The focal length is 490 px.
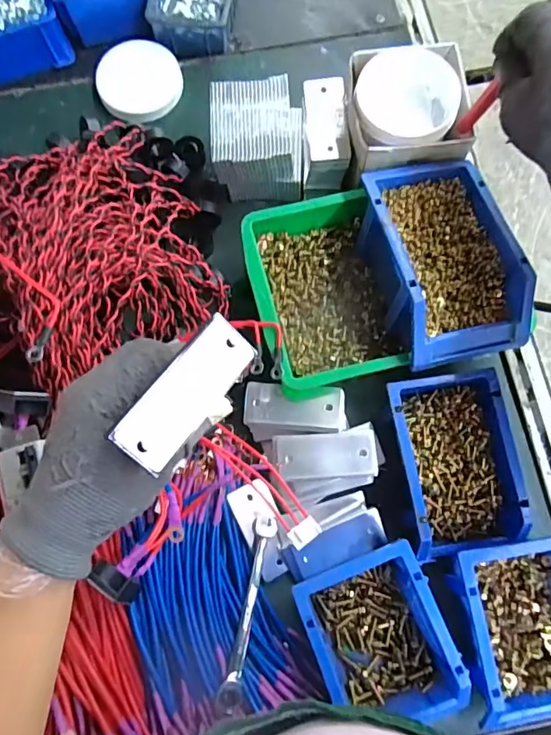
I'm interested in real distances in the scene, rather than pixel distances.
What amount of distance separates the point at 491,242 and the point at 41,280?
393 millimetres

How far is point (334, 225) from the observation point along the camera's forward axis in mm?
513

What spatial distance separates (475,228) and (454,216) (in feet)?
0.076

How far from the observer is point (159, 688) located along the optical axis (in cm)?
42.3

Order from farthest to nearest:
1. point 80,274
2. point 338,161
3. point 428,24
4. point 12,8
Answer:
point 428,24
point 12,8
point 338,161
point 80,274

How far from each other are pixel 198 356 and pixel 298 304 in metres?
0.271

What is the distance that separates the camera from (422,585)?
0.401m

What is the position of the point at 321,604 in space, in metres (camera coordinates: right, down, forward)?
(0.043, 0.221, 0.455)

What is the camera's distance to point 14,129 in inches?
23.35

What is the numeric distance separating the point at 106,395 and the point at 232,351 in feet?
0.224

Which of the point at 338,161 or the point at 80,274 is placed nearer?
the point at 80,274

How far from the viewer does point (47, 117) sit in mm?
594

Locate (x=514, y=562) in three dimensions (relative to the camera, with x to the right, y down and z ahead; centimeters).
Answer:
(22.0, 17.9, 44.7)

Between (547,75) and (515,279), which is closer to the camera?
(547,75)

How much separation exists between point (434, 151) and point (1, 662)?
49.5cm

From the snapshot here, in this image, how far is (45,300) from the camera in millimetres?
413

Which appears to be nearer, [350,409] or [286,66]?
[350,409]

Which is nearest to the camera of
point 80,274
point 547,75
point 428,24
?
point 547,75

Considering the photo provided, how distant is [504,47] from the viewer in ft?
1.169

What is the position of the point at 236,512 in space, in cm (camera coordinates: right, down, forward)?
(-3.6, 13.8, 46.6)

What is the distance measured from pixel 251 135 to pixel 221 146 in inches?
1.30

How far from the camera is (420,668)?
17.23 inches

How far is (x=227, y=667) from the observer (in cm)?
41.8
